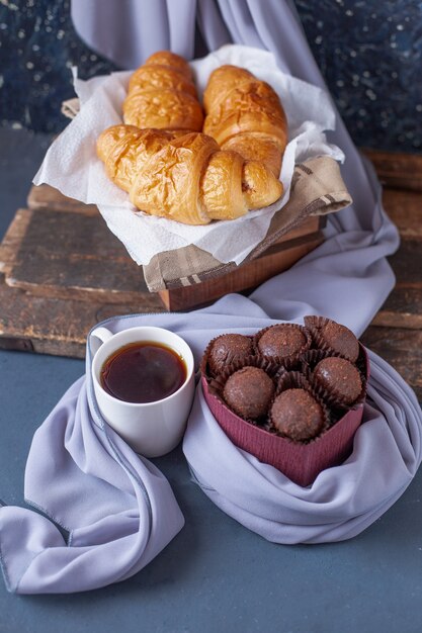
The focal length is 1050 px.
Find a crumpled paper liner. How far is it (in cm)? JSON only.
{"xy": [164, 233], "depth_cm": 82.2}
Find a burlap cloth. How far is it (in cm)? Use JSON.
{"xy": [301, 204], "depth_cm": 84.1}
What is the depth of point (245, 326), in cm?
81.9
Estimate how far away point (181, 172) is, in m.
0.808
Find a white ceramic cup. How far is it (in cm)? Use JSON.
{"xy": [147, 416], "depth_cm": 74.6}
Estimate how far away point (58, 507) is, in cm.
75.3
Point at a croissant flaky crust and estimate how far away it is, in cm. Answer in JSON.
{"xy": [184, 174], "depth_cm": 80.5}
